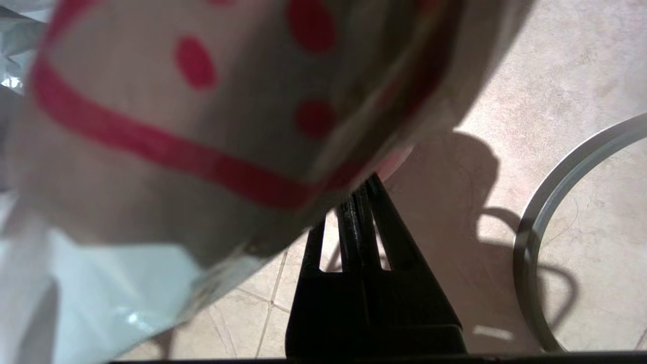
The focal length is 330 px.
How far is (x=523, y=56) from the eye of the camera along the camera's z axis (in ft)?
0.825

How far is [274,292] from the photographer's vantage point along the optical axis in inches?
13.26

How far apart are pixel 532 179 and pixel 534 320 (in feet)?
0.408

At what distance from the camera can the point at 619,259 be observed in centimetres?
25.7

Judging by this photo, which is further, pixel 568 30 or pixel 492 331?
pixel 492 331

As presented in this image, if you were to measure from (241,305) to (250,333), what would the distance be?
0.112ft

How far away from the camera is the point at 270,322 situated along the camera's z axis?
0.344 meters

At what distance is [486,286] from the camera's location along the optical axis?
28.6 cm

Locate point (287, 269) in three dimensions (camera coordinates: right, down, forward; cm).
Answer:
(-3.7, 8.7, 32.8)

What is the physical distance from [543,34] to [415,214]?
171mm

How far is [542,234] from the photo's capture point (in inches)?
10.55

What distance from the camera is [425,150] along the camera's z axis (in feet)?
0.919

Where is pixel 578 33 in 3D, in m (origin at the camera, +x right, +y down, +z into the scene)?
(0.189, -0.111, 0.240)

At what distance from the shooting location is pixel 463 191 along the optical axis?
10.94 inches

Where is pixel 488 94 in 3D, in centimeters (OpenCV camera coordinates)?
(13.1, -7.1, 26.1)

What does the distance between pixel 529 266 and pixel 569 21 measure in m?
0.194

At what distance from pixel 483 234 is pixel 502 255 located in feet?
0.077

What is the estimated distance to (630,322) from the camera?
262mm

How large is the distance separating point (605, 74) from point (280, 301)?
0.340 m

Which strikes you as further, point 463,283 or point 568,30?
point 463,283
